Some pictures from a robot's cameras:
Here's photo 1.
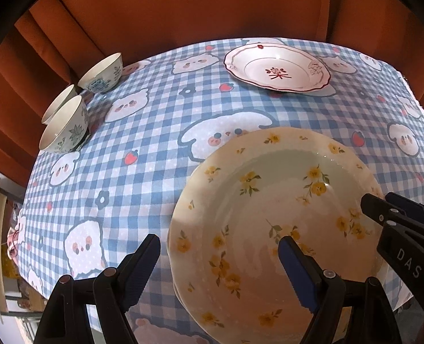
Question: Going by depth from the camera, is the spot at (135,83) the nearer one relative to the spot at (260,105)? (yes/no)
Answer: no

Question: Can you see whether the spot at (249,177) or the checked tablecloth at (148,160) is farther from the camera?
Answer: the checked tablecloth at (148,160)

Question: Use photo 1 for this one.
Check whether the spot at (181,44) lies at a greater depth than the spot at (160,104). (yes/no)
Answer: yes

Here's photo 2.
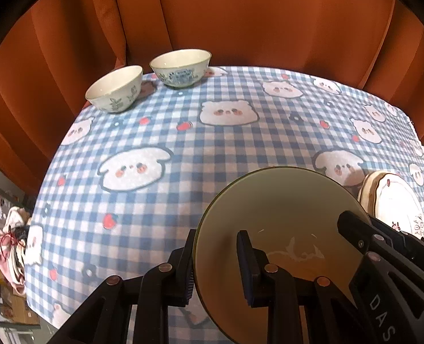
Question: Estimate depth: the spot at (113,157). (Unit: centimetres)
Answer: around 25.2 cm

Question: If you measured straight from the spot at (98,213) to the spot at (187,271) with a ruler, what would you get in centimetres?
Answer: around 19.3 cm

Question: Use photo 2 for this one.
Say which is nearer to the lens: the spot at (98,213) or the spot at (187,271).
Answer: the spot at (187,271)

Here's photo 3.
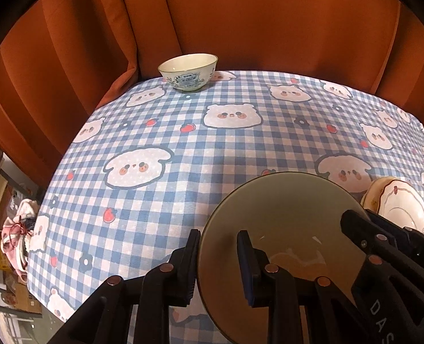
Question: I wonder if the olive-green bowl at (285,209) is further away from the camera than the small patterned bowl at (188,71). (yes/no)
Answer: no

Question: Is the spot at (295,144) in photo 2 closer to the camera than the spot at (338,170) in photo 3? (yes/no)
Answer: no

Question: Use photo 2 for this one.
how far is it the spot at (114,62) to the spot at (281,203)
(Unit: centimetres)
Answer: around 58.5 cm

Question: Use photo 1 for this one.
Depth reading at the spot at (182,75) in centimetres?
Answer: around 30.4 cm

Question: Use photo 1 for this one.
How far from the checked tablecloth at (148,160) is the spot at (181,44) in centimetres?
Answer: around 36.4 cm

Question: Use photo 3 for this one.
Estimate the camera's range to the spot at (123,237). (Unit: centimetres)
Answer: around 18.8 cm

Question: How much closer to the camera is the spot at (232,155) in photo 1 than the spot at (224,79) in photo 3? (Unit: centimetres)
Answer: 24.2 cm

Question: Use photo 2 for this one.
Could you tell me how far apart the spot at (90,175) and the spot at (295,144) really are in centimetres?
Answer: around 33.4 cm

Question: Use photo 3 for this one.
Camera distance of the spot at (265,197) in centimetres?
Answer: around 12.4 cm

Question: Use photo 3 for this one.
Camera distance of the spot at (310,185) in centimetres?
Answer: around 11.8 cm

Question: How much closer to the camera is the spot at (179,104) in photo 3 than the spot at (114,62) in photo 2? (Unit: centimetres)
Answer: 6.6 cm

